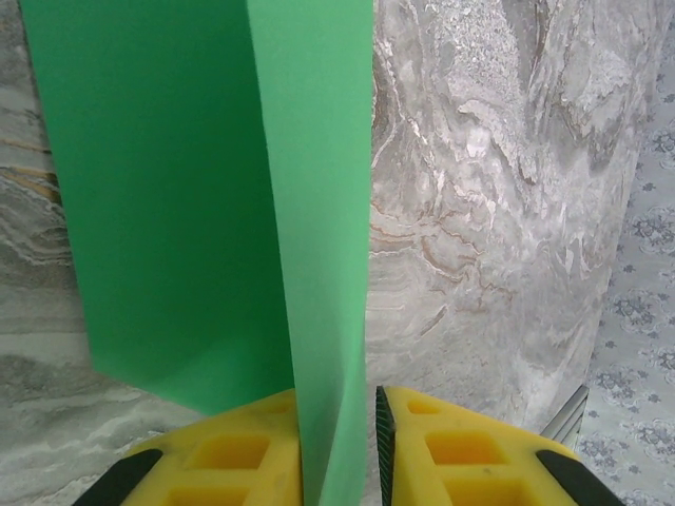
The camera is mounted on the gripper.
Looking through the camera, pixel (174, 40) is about 8.1 centimetres away.
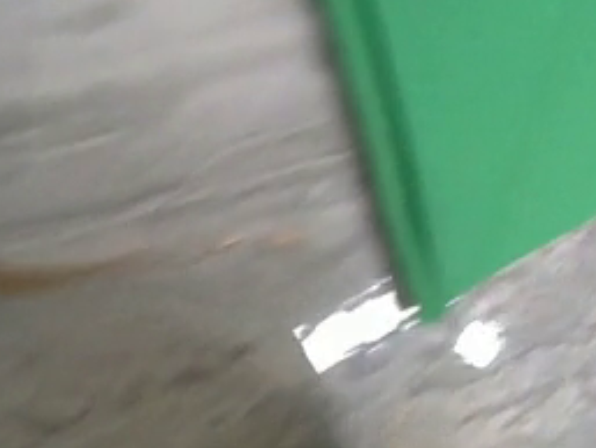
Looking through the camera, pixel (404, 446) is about 10.0 centimetres away.
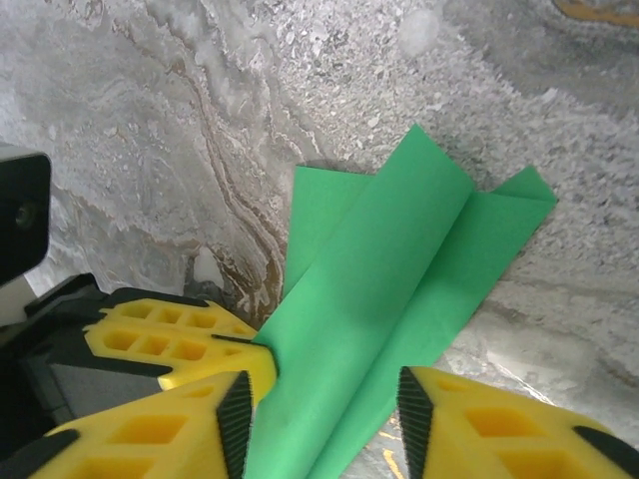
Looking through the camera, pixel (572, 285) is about 9.3 centimetres away.
